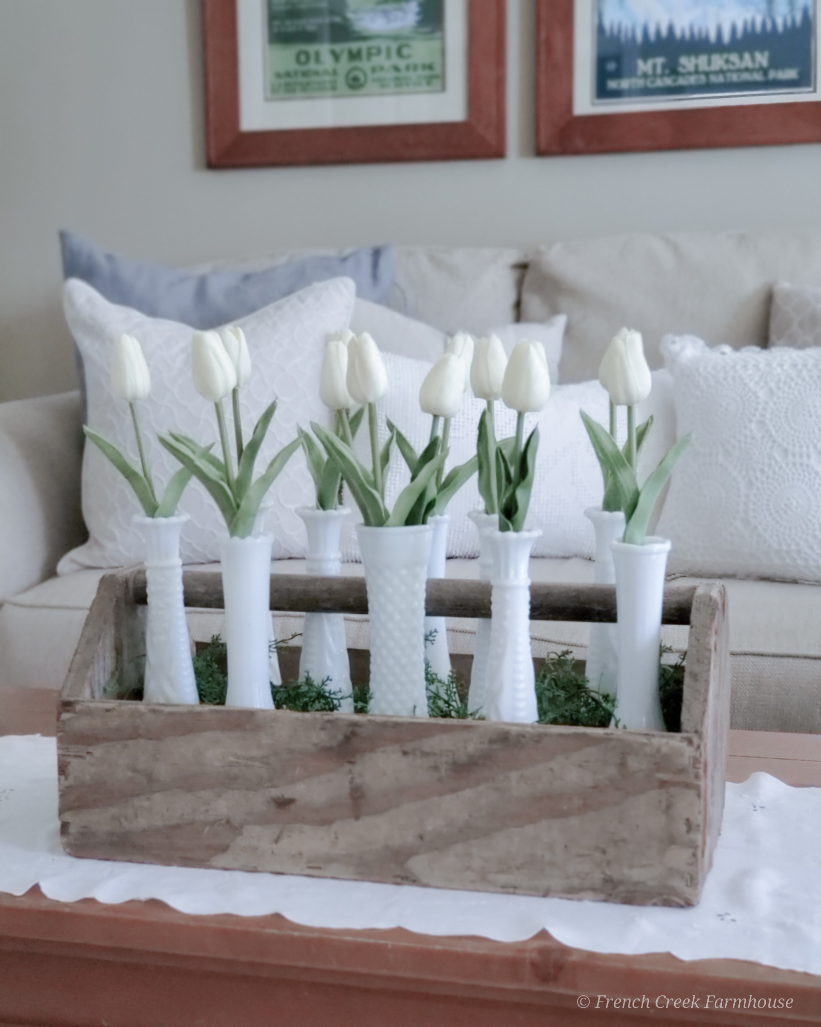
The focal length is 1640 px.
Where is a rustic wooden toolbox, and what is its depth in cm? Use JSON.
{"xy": [396, 771], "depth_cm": 128.7}
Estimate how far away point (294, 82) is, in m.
3.037
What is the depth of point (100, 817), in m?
1.335
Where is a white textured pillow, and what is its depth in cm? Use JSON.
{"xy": [552, 461], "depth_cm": 230.1}
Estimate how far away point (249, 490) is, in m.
1.352
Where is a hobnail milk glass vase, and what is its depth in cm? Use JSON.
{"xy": [326, 626], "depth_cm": 144.8}
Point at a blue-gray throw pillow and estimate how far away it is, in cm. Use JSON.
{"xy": [213, 286], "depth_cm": 260.8}
